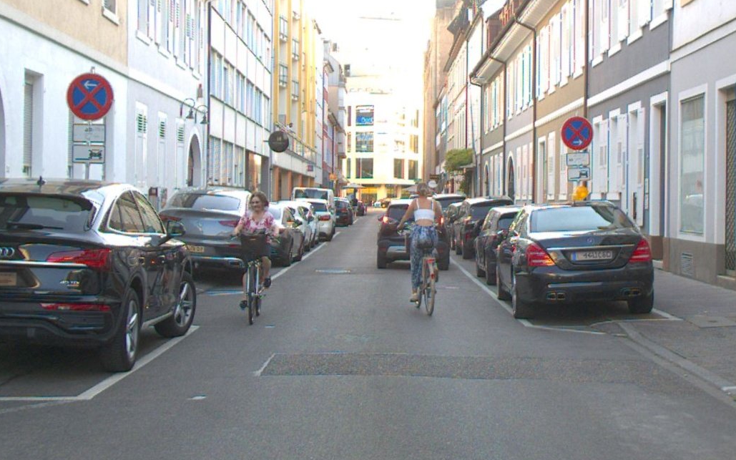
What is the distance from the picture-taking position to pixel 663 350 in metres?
12.3

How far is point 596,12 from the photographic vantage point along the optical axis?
3115 cm

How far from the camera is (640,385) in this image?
32.5 feet

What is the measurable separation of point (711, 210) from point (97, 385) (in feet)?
43.3

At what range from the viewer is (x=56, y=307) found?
9654mm

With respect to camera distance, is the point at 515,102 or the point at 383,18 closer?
the point at 383,18

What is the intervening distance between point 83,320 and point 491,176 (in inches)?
2042

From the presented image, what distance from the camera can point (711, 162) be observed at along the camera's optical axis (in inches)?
784

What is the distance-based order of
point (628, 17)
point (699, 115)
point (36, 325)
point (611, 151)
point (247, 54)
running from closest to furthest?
point (36, 325) < point (699, 115) < point (628, 17) < point (611, 151) < point (247, 54)

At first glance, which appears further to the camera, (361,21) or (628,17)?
(361,21)

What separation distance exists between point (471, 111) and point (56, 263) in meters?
65.5

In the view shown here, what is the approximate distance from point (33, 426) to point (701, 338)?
817 centimetres

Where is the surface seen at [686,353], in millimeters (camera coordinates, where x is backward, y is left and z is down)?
(-11908, -3305, 1221)

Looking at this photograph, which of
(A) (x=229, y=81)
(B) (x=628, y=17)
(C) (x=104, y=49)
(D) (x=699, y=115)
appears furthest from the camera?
(A) (x=229, y=81)

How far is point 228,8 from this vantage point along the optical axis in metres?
43.2

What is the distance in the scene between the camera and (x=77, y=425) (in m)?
8.06

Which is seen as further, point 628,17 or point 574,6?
point 574,6

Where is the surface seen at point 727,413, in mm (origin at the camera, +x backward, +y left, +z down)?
(-8497, -2659, 1299)

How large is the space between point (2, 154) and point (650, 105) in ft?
43.9

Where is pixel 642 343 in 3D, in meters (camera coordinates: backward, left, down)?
(-13.09, -3.13, 1.23)

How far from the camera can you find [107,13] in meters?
24.3

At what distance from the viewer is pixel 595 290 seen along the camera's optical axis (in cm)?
1459

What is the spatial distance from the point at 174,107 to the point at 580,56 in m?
12.0
